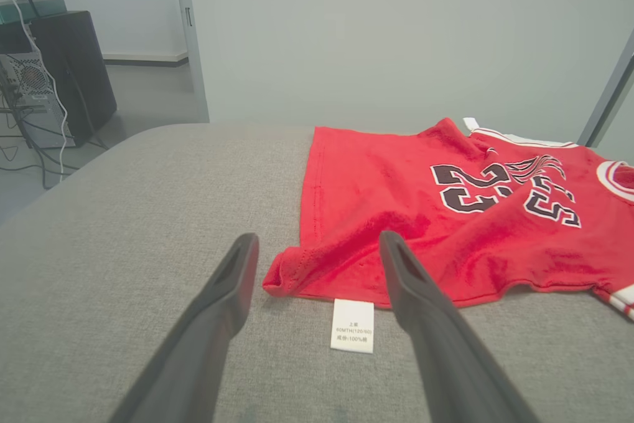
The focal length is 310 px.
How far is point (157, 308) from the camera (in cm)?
20.1
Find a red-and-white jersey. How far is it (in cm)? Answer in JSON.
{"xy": [513, 210], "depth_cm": 25.1}
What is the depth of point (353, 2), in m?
0.59
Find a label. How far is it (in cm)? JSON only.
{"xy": [353, 315], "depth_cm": 19.6}
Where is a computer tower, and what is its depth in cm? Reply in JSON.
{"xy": [63, 32], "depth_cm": 84.9}
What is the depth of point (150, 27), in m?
1.90
